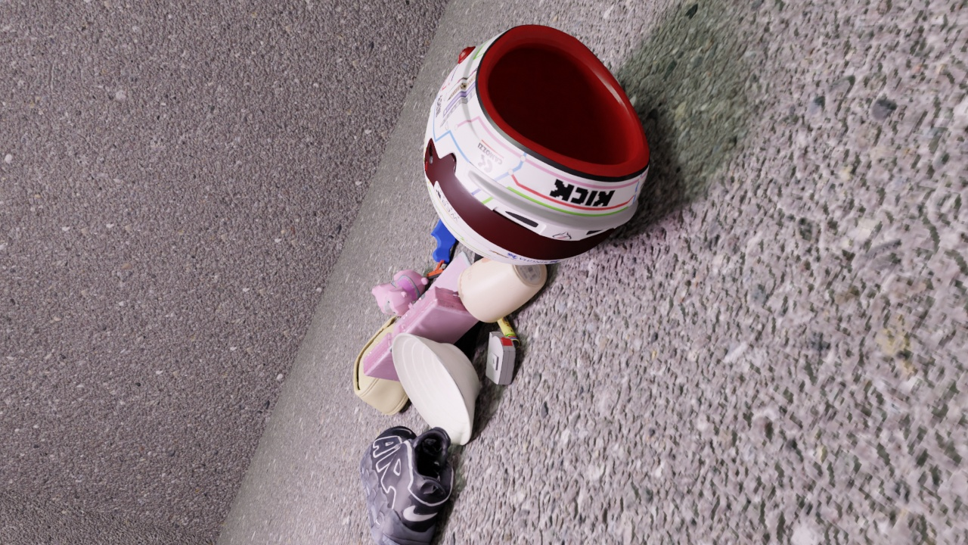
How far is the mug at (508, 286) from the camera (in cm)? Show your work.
Endpoints: (457, 284), (544, 284)
True size ~ 11.8 cm
Size in the image = 544 - 457 = 87 px
Focal length ~ 690 px
Depth = focal length * true size / size in the image = 690 * 11.8 / 87 = 93.6 cm
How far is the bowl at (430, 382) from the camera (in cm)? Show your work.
Endpoints: (400, 333), (466, 443)
True size ~ 17.9 cm
Size in the image = sqrt((466 - 400)**2 + (443 - 333)**2) = 128 px
Depth = focal length * true size / size in the image = 690 * 17.9 / 128 = 96.5 cm
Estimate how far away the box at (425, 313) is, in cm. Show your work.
Endpoints: (469, 261), (364, 374)
True size ~ 23.2 cm
Size in the image = sqrt((469 - 364)**2 + (374 - 261)**2) = 154 px
Depth = focal length * true size / size in the image = 690 * 23.2 / 154 = 103.9 cm
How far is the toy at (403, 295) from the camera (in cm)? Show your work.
Endpoints: (379, 307), (426, 278)
True size ~ 11.4 cm
Size in the image = sqrt((426 - 379)**2 + (307 - 278)**2) = 55 px
Depth = focal length * true size / size in the image = 690 * 11.4 / 55 = 143.0 cm
